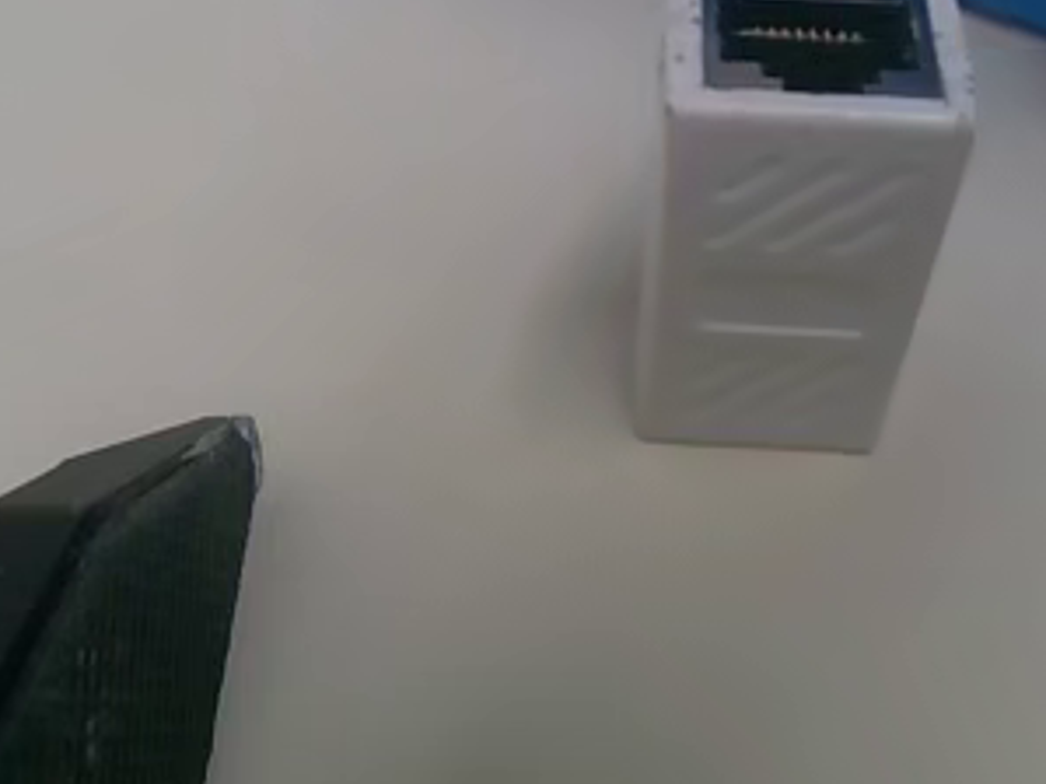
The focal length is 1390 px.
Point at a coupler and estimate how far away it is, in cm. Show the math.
Pixel: (806, 204)
Endpoints: (663, 192), (949, 218)
Span in pixels = √((949 − 663)² + (218 − 192)²) = 287 px
Physical span ≈ 2.0 cm
Depth = focal length × physical span ÷ span in pixels = 1390 × 2.0 ÷ 287 = 9.7 cm
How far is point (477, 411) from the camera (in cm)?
11.3
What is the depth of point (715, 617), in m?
0.103
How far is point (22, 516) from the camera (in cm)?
7.4
